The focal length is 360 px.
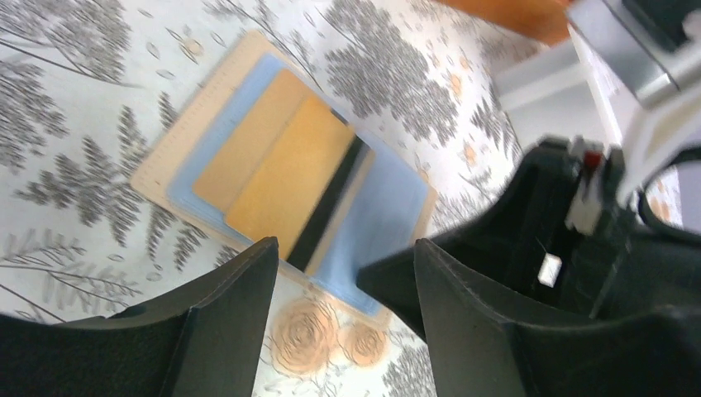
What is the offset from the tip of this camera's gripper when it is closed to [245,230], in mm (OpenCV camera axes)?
(-49, -5, 20)

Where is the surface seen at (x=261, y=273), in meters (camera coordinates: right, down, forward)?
(-0.031, 0.024, 0.121)

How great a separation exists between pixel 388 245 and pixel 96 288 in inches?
5.83

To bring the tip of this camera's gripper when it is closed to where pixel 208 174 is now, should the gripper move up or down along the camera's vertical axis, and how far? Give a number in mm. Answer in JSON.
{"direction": "up", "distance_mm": 32}

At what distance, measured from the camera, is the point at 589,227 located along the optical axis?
4.17 inches

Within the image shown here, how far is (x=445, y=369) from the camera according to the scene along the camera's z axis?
103mm

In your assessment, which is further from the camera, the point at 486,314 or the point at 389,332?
the point at 389,332

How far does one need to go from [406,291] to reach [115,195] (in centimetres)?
13.9

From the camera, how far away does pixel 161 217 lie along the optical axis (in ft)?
0.523

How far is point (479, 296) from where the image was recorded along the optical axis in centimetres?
8.6

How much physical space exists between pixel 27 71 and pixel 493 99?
317 mm

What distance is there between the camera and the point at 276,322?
18.2 centimetres

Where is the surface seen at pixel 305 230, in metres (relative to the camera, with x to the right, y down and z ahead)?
(-0.025, 0.015, 0.186)

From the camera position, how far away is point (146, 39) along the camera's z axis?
166 mm

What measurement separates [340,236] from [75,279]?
12.0 centimetres

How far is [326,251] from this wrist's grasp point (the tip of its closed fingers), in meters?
0.045

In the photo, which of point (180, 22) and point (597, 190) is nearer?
point (597, 190)

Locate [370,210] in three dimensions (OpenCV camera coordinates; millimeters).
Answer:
(11, 5, 212)

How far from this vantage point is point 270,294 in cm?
13.6

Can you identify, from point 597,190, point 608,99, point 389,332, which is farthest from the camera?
point 608,99

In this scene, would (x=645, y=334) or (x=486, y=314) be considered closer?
(x=645, y=334)

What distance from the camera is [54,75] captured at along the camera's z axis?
0.476 feet

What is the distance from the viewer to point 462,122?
11.40 inches

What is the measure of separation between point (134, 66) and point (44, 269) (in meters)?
0.094

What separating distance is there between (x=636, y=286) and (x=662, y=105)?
0.055 metres

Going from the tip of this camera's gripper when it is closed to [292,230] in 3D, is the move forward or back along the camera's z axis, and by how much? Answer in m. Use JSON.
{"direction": "forward", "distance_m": 0.033}

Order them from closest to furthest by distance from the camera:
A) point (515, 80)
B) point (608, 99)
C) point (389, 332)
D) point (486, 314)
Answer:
1. point (486, 314)
2. point (389, 332)
3. point (608, 99)
4. point (515, 80)
